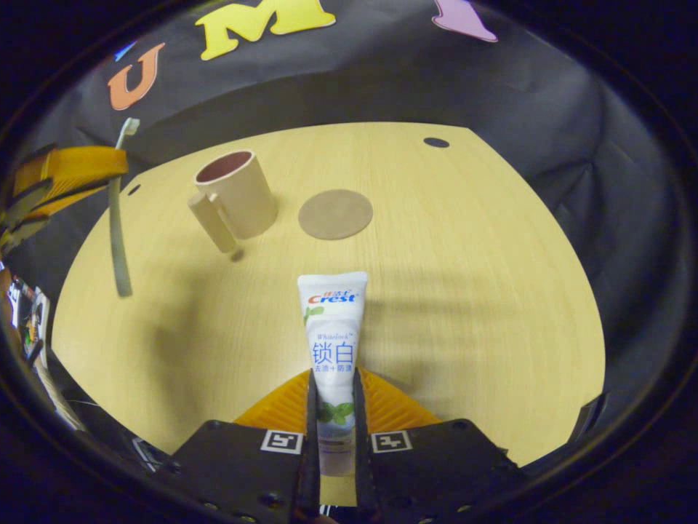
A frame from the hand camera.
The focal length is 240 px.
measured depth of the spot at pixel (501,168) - 35.1 centimetres
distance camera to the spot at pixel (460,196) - 29.8 centimetres
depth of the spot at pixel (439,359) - 17.5 centimetres
